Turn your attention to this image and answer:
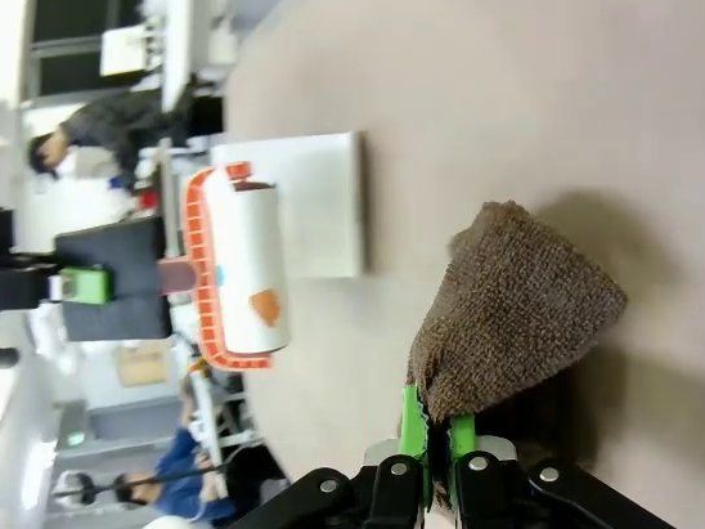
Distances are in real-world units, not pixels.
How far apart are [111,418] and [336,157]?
5402 millimetres

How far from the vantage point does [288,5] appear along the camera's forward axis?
7.636ft

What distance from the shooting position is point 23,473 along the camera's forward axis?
3.313 m

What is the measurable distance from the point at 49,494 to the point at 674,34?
5.200 m

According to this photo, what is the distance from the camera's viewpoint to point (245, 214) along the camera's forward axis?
10.02 inches

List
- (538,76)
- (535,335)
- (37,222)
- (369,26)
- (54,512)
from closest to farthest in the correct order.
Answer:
(535,335), (538,76), (369,26), (54,512), (37,222)

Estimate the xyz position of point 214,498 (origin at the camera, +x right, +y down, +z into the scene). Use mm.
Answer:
(-682, 1155, 2056)

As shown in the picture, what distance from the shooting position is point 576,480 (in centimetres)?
8.7

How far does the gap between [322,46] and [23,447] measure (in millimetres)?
4893

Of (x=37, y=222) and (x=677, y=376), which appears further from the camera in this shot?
(x=37, y=222)

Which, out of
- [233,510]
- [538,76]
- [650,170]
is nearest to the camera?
[650,170]

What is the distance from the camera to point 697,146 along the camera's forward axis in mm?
122

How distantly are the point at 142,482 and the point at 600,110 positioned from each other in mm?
2549

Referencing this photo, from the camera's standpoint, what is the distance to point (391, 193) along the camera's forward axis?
30.1 centimetres

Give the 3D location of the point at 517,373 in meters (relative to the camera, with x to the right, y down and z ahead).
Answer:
(0.044, 0.029, 0.116)

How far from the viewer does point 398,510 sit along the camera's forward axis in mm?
82

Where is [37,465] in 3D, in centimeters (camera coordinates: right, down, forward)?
(-326.5, 206.4, 378.6)

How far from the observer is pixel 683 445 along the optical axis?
0.132m

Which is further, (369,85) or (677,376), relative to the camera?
(369,85)

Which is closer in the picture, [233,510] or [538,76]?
[538,76]

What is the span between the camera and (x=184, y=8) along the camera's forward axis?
1.238 meters

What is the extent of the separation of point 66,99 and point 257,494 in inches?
192.30

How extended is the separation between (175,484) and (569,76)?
2522 millimetres
